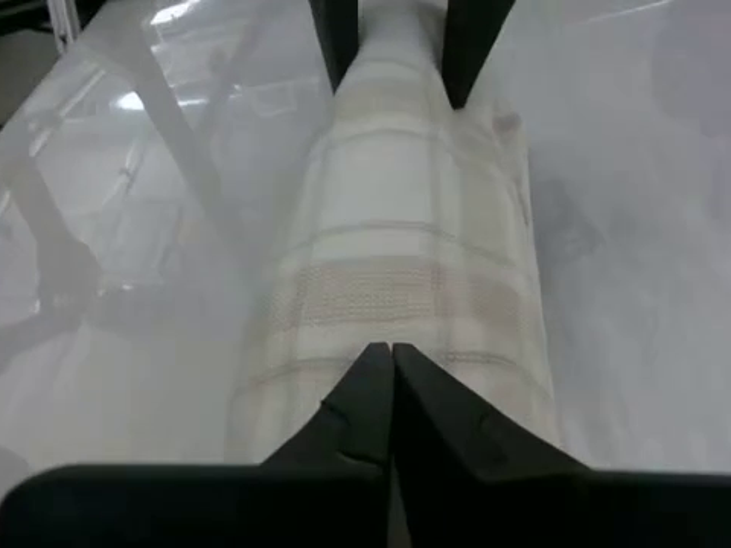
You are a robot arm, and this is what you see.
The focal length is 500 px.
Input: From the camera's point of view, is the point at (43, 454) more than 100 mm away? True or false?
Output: True
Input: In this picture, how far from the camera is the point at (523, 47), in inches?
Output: Somewhere near 12.2 in.
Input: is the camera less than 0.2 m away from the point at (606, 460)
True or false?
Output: True
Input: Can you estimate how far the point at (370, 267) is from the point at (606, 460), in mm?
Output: My estimate is 96 mm.
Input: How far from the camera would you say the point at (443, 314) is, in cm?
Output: About 13.0 cm from the camera.
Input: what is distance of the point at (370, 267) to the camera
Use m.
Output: Approximately 0.139 m.
